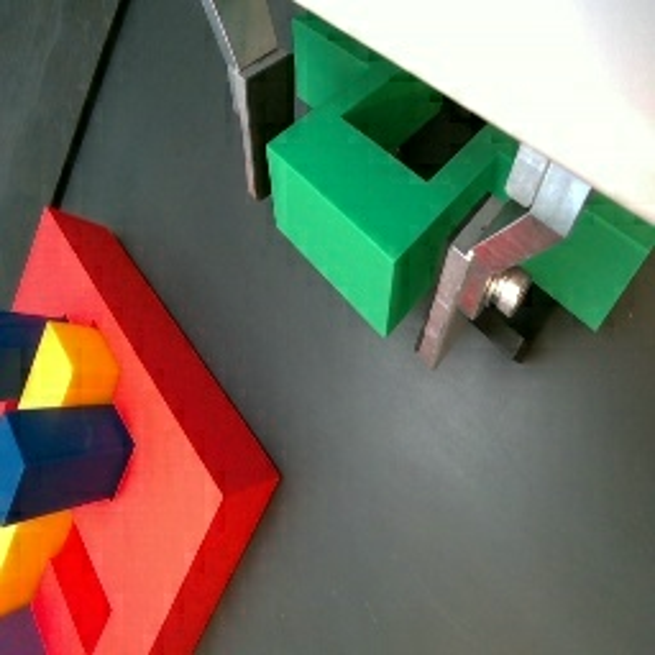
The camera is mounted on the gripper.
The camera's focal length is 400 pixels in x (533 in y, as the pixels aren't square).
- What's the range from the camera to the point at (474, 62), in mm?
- Looks like 68 mm.
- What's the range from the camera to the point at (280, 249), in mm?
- Looks like 255 mm.
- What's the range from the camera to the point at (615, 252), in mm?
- Looks like 123 mm.
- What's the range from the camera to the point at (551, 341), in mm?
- Looks like 178 mm.
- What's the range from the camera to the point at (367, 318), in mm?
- Looks like 142 mm.
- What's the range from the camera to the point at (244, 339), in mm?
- Looks like 265 mm.
